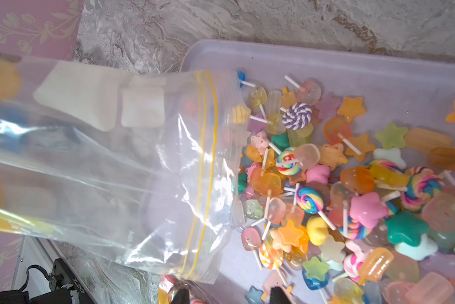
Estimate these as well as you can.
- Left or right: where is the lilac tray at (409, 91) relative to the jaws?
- right
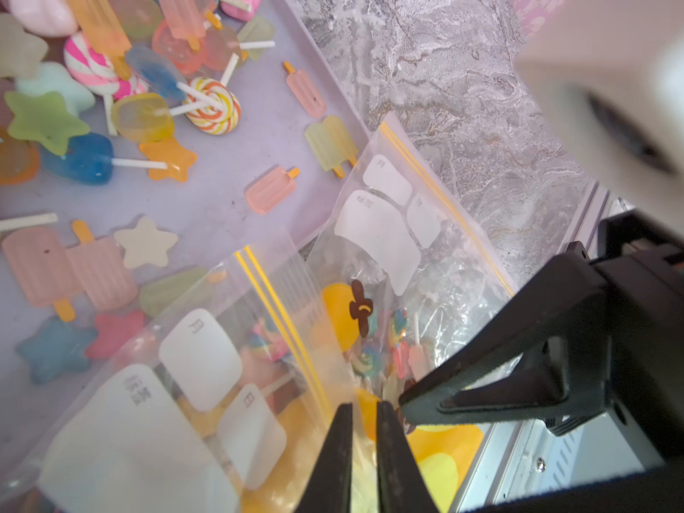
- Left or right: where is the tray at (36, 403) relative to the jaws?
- left
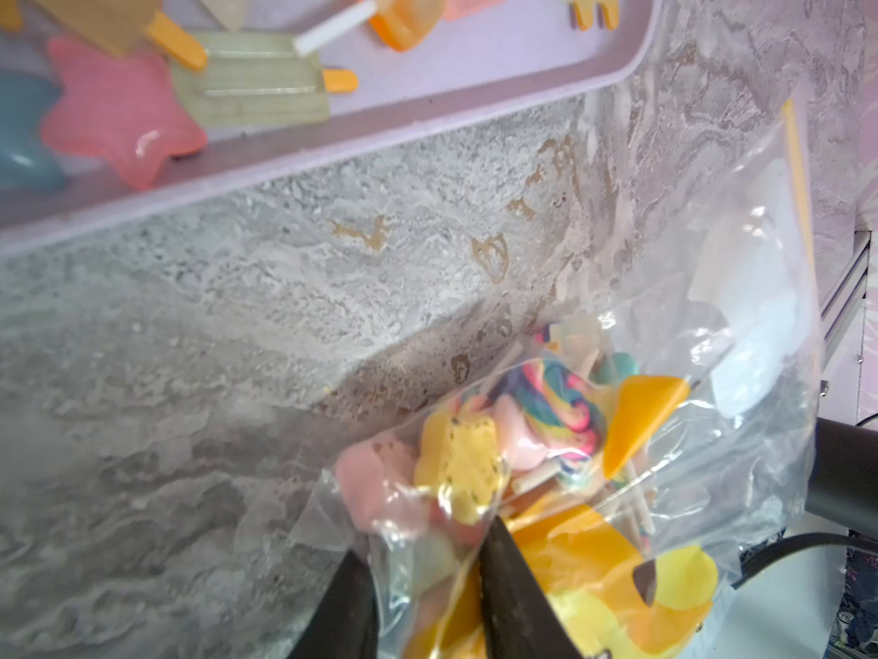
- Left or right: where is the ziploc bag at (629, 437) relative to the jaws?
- right
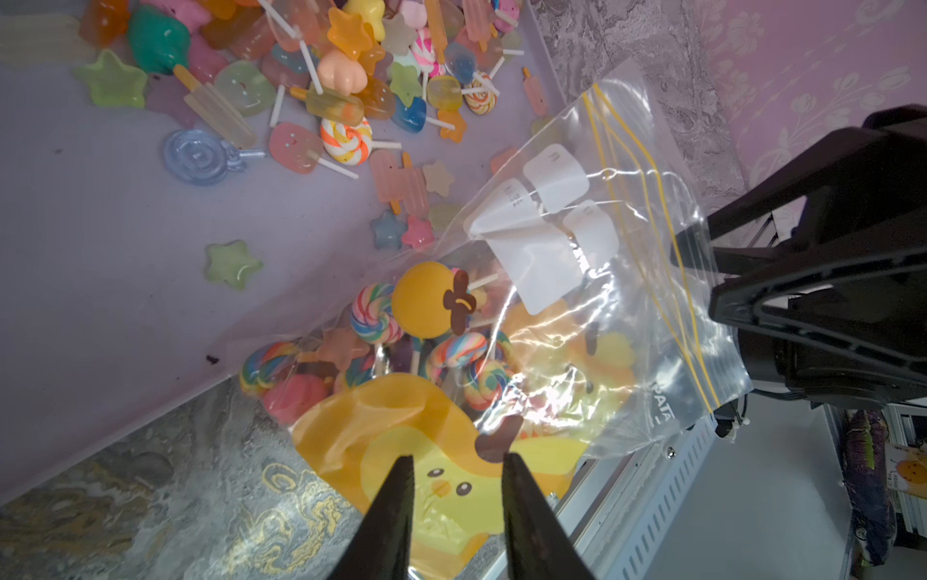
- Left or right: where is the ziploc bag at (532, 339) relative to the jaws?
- right
